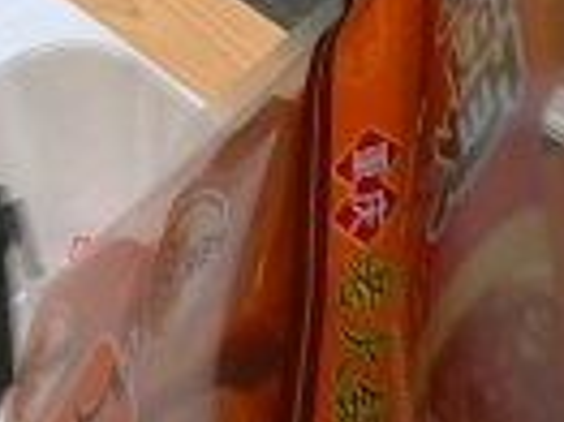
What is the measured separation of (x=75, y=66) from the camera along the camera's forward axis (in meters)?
0.258

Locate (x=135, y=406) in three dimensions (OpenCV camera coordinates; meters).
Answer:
(-0.031, 0.041, 0.197)

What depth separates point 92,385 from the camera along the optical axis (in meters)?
0.223

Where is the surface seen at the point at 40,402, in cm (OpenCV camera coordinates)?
(-6.4, 5.1, 24.7)

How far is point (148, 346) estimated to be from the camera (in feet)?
0.668

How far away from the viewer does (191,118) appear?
0.805 feet

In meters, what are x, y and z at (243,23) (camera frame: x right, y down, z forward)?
(-0.018, -0.083, 0.413)

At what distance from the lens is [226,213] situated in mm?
195

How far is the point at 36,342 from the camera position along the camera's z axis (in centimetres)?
27.1

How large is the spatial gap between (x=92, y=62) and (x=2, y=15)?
0.150m

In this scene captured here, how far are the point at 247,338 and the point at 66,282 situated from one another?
0.117m

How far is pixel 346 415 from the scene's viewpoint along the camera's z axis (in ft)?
0.436

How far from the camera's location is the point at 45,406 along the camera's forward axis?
0.244 m

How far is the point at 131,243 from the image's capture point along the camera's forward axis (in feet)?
0.796
